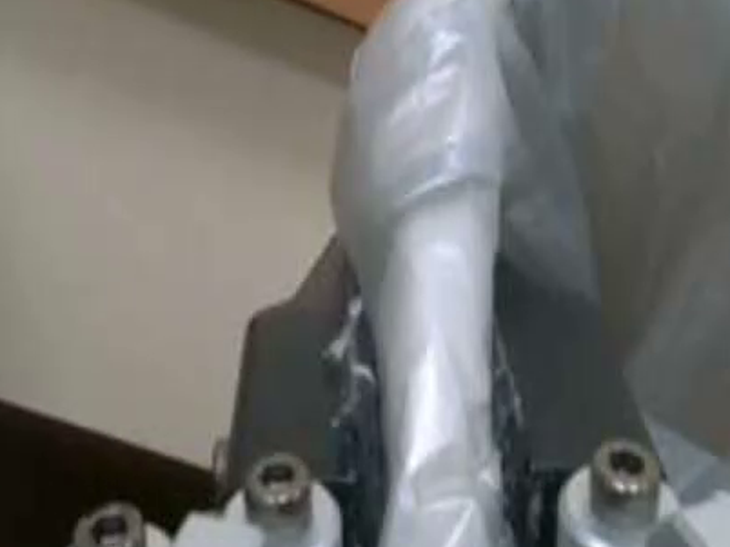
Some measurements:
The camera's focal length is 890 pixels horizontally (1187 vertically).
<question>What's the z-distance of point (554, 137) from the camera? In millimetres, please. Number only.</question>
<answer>153</answer>
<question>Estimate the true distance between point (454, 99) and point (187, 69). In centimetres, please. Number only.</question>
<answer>20.1</answer>
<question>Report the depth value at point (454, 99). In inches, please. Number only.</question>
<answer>5.1</answer>
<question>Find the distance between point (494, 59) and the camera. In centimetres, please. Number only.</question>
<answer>13.5</answer>
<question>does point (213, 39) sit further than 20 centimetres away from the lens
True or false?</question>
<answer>True</answer>
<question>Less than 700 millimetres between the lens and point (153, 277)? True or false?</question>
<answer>True</answer>
